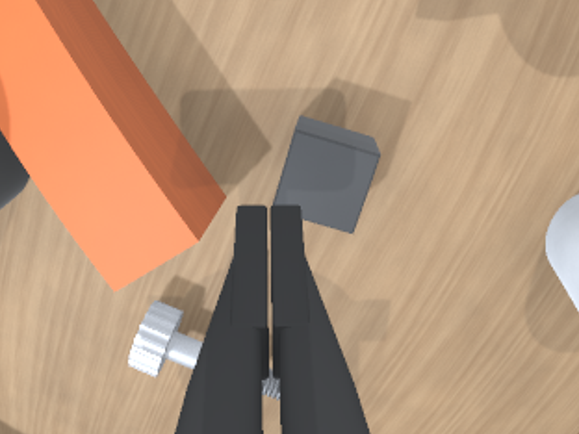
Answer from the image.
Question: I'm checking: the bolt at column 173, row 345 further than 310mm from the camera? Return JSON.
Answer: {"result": false}

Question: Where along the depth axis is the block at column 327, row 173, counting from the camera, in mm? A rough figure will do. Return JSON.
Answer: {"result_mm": 194}

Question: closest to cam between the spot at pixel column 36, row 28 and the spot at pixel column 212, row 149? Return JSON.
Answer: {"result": "spot at pixel column 36, row 28"}

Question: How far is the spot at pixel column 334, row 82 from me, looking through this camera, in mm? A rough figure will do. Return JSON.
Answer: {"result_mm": 215}

